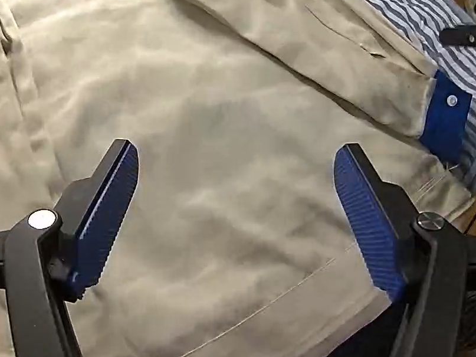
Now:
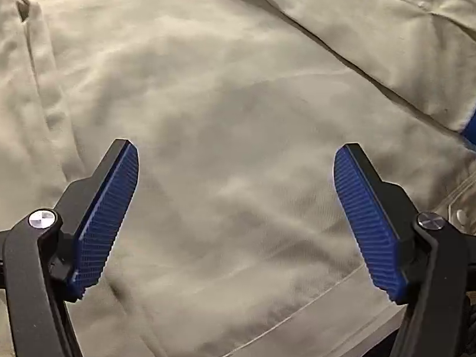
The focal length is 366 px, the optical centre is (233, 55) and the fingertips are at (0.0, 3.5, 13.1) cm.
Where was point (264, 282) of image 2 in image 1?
[231, 282]
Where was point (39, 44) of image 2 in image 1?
[22, 77]
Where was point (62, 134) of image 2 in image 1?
[45, 157]
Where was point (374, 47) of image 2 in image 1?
[330, 62]
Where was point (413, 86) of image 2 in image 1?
[369, 97]
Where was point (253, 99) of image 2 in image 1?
[219, 117]
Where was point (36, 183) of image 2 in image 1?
[24, 199]
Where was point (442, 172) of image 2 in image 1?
[402, 176]
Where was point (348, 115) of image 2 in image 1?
[308, 128]
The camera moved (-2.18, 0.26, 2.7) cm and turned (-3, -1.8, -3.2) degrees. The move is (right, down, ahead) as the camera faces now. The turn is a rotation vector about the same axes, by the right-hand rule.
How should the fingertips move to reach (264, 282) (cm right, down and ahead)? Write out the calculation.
Match in image 1: (231, 282)
Lens distortion: too large to triangulate
Depth ≈ 18.8 cm
Right of the camera ≈ 1.9 cm
Down from the camera ≈ 13.6 cm
From the fingertips = (right, down, depth) − fingertips = (1.9, 13.6, 18.8) − (0.0, 3.5, 13.1) = (1.9, 10.1, 5.7) cm
Would the fingertips close on that exact spot? no
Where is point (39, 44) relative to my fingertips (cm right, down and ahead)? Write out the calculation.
Match in image 1: (22, 77)
Lens distortion: too large to triangulate
Depth ≈ 24.6 cm
Right of the camera ≈ -14.5 cm
Down from the camera ≈ -0.8 cm
From the fingertips = (right, down, depth) − fingertips = (-14.5, -0.8, 24.6) − (0.0, 3.5, 13.1) = (-14.5, -4.3, 11.5) cm
Would the fingertips close on that exact spot? no
